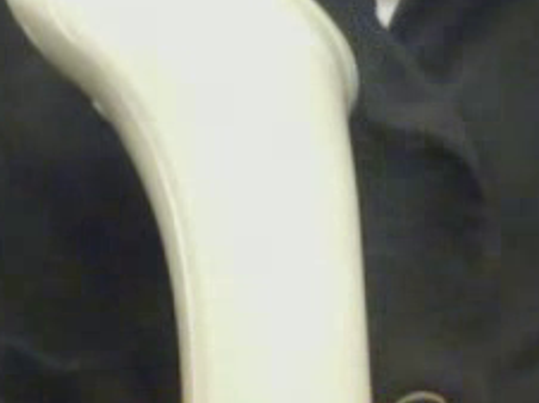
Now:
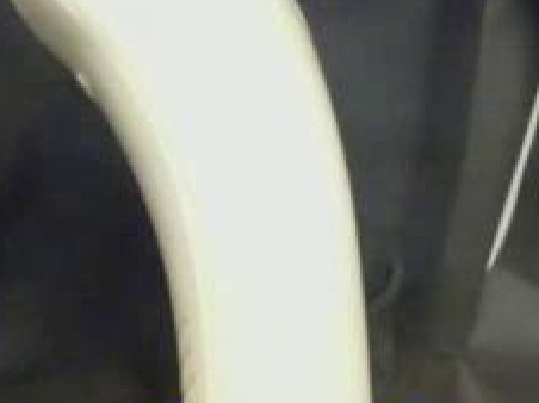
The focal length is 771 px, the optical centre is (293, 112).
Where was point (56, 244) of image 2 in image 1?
out of view
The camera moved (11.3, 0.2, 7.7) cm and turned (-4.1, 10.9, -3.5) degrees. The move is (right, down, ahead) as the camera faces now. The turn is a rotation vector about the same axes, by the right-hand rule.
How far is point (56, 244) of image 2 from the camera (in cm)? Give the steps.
Match in image 1: out of view, so can't triangulate
Depth by eye ≈ 22.3 cm
